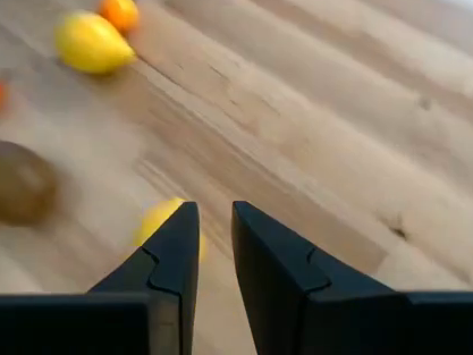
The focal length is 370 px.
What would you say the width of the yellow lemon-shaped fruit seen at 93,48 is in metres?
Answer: About 0.045 m across.
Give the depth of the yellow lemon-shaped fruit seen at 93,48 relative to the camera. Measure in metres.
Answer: Roughly 0.265 m from the viewpoint.
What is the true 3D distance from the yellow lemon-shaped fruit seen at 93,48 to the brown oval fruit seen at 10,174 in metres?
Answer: Close to 0.104 m.
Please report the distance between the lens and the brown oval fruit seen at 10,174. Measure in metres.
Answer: 0.237 m.
